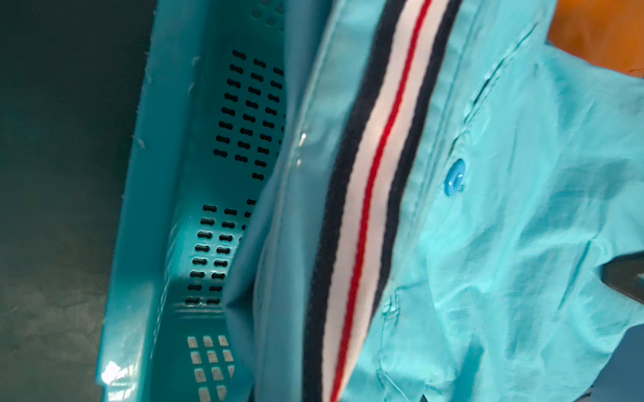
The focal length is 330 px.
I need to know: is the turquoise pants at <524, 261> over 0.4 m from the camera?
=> no
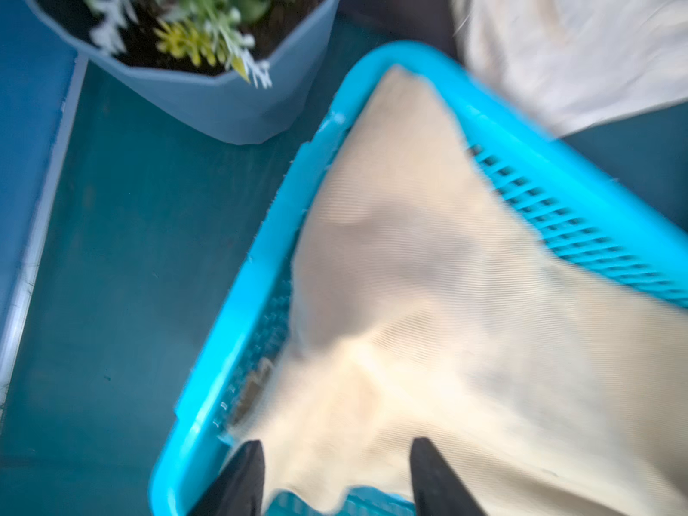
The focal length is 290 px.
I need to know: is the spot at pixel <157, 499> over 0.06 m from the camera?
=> yes
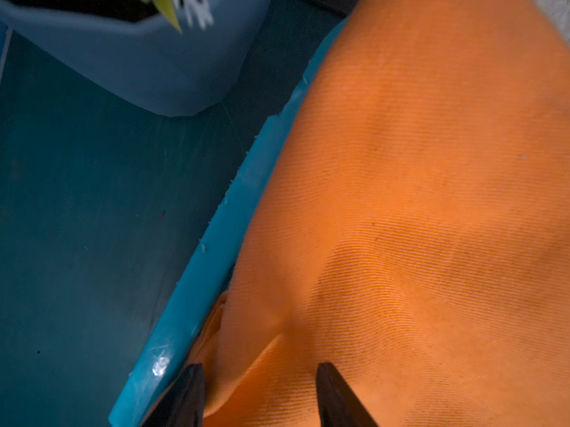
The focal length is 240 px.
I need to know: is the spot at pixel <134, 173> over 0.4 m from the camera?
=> no
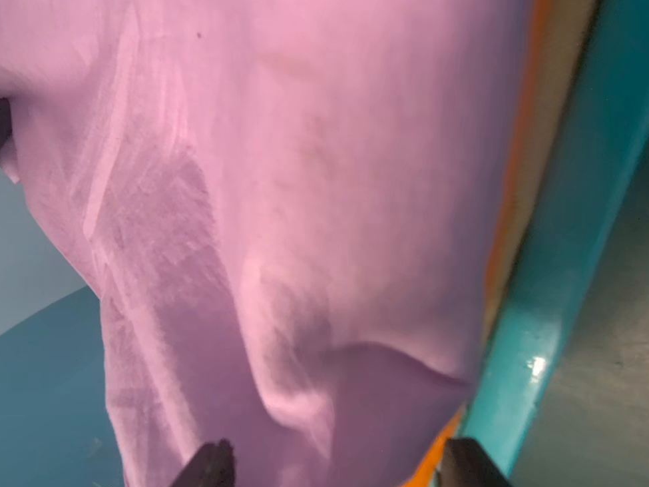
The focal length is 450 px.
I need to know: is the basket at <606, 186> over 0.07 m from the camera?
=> yes
